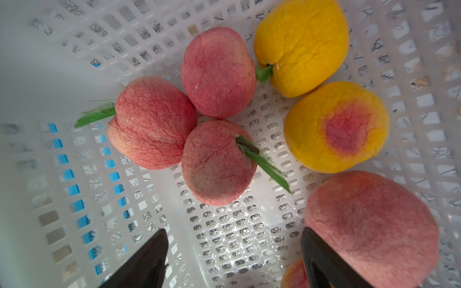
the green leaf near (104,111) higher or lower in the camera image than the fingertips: higher
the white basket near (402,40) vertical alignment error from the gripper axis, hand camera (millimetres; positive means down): -97
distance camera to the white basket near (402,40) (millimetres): 98
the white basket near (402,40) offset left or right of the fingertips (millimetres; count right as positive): 102
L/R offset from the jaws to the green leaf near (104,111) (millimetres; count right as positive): -97
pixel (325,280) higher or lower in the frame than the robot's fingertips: lower
